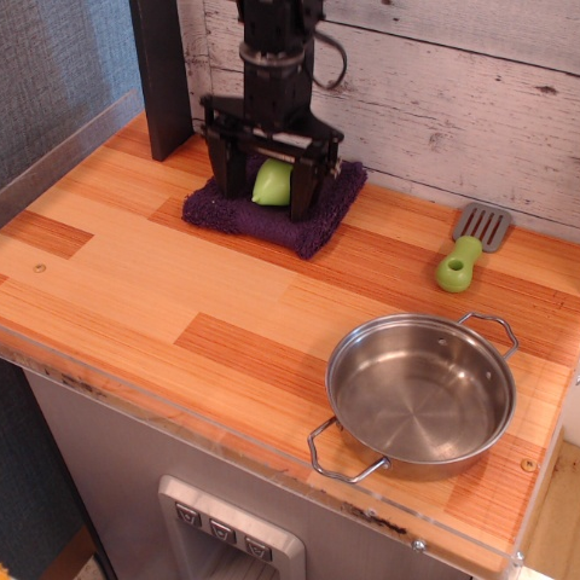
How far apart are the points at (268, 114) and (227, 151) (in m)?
0.048
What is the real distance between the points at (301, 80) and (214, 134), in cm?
6.8
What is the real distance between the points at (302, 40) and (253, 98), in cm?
4.7
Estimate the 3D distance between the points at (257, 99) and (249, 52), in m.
0.030
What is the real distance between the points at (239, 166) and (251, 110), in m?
0.061
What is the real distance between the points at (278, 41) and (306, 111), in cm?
6.3
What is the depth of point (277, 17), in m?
0.422
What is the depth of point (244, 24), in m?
0.444
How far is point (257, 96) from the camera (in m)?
0.458
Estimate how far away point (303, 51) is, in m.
0.449
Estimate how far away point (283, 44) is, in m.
0.431
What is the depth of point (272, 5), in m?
0.418
